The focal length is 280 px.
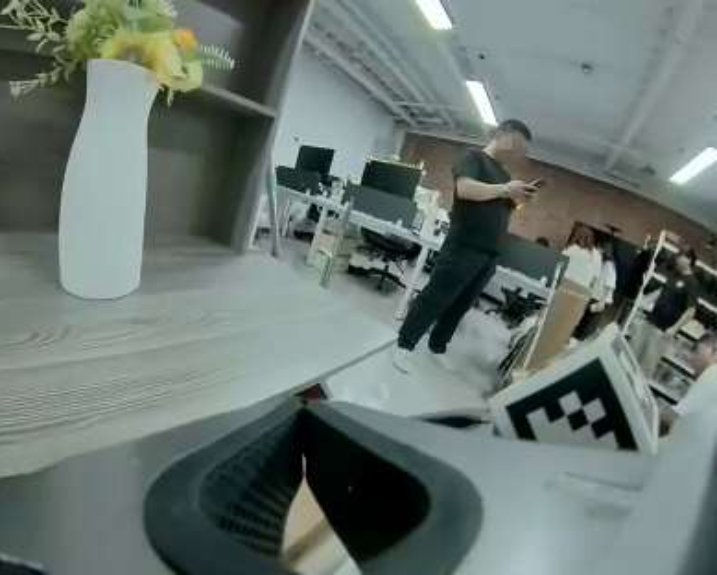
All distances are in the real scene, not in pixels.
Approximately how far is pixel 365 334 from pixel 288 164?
13.039ft

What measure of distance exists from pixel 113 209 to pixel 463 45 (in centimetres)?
374.3

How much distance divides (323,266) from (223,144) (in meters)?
2.710

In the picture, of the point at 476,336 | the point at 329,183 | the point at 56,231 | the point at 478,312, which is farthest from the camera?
the point at 478,312

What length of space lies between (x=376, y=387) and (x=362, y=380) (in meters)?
0.090

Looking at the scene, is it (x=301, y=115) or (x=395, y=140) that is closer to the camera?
(x=301, y=115)

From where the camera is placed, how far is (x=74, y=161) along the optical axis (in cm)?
15.4

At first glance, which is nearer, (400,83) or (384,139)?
(400,83)

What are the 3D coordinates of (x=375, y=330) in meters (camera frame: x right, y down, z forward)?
(0.024, 0.062, 0.403)

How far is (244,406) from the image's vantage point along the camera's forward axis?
7.49 inches

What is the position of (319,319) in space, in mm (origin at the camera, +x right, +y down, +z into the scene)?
(-51, 44, 374)

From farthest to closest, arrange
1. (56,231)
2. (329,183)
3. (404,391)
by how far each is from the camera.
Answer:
(329,183), (404,391), (56,231)

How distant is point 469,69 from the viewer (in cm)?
287.5

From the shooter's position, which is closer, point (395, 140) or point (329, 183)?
point (329, 183)

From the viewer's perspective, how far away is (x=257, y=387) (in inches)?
8.41

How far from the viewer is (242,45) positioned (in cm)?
40.2

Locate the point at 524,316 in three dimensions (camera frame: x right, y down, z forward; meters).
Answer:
(2.069, 0.369, 3.383)

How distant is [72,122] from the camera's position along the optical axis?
0.785ft

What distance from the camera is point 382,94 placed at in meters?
4.010

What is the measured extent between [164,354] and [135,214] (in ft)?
0.494

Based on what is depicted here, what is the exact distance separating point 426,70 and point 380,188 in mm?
2166

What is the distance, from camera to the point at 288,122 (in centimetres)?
344.1

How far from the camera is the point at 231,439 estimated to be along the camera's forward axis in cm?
6.9
